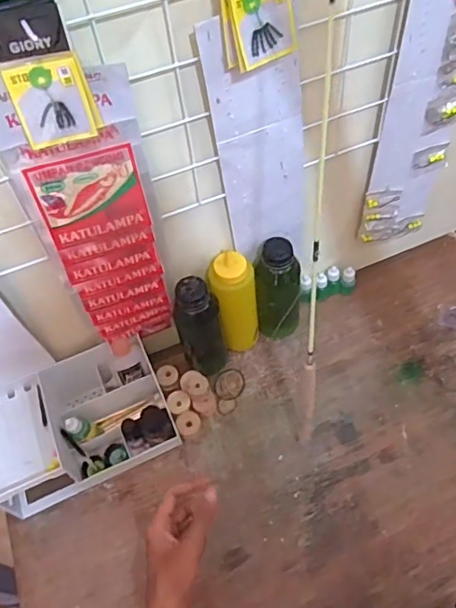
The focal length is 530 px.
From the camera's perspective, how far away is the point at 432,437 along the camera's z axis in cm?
72.8

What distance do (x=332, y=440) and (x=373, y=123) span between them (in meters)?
0.42

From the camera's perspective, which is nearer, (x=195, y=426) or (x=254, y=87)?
(x=254, y=87)

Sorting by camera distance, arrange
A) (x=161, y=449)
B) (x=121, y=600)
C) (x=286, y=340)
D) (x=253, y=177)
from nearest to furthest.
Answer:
(x=253, y=177) → (x=121, y=600) → (x=161, y=449) → (x=286, y=340)

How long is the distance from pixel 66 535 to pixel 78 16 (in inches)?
23.66

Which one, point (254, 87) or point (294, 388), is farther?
point (294, 388)

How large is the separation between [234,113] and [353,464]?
47.7cm

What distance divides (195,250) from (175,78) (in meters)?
0.27

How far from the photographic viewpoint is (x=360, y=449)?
0.73 meters

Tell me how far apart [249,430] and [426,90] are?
487 millimetres

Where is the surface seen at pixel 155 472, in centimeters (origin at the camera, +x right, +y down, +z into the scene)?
(-9.7, 22.5, 72.9)

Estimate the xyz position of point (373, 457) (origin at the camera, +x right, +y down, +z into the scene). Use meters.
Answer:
(0.196, 0.206, 0.722)

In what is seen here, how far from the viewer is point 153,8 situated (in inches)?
16.58

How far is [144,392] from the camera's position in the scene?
0.76m

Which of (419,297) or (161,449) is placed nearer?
(161,449)

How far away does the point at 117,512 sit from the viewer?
709 mm

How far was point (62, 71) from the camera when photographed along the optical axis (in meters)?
0.37

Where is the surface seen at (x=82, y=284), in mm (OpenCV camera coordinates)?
(-164, -22, 608)

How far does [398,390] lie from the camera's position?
30.19 inches

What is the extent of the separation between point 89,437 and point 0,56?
524 millimetres

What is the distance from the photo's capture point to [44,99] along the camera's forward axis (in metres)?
0.38

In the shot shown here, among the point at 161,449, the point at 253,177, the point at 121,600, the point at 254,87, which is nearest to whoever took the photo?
the point at 254,87

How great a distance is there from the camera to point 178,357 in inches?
32.45
